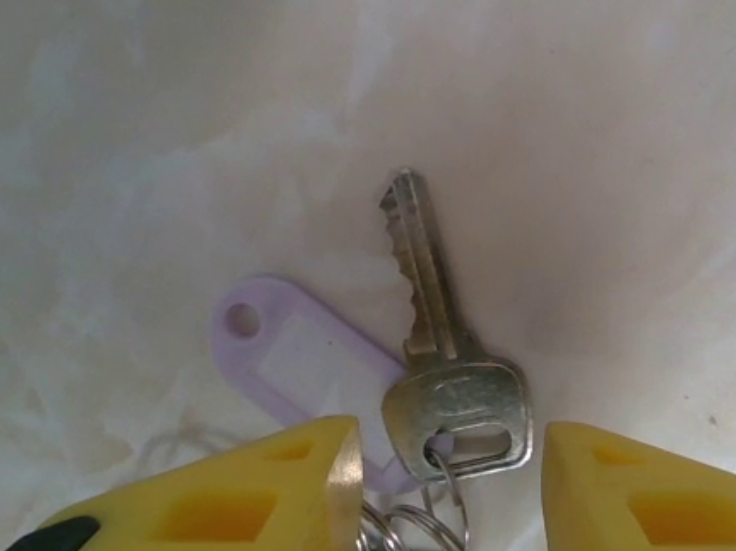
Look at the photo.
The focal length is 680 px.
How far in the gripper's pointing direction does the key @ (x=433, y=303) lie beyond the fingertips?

0.024 meters.

